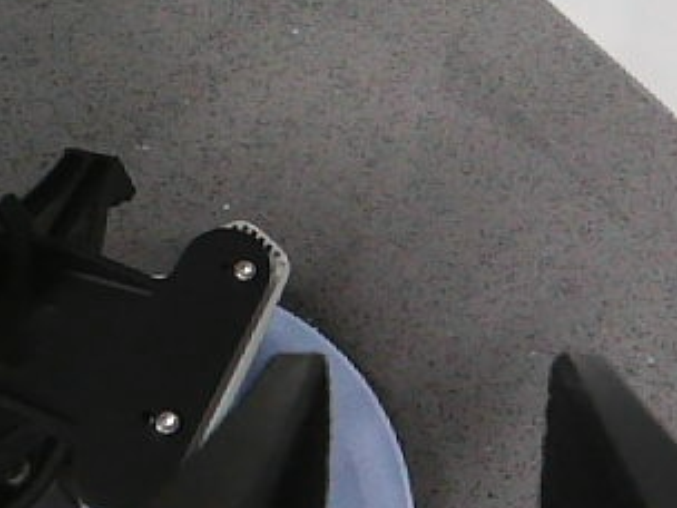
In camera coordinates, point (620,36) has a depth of 65.4cm.
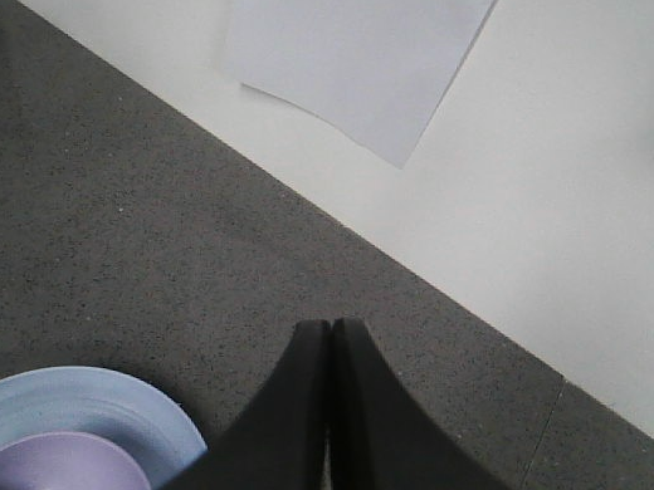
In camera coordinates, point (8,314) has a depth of 53.9cm.
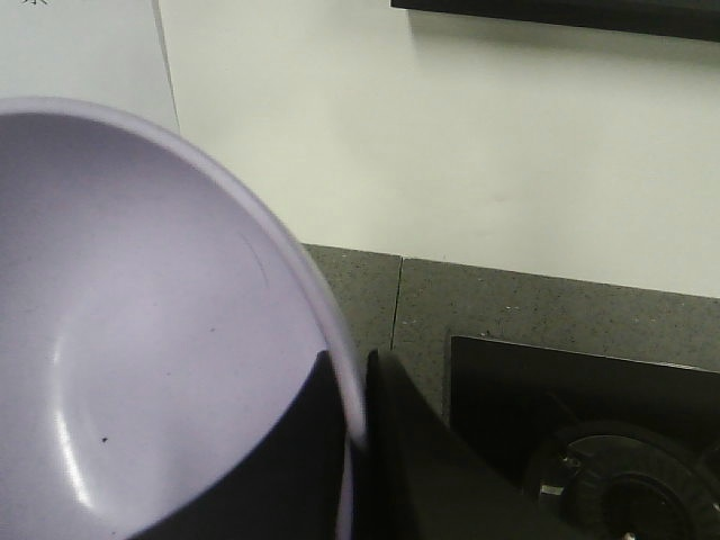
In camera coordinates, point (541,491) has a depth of 45.0cm.
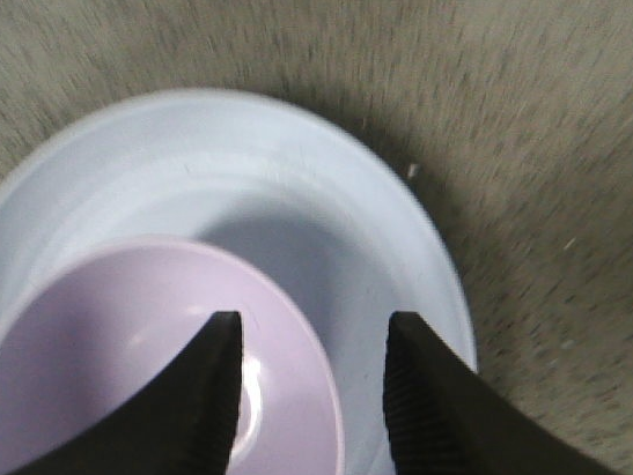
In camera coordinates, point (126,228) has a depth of 25.7cm.
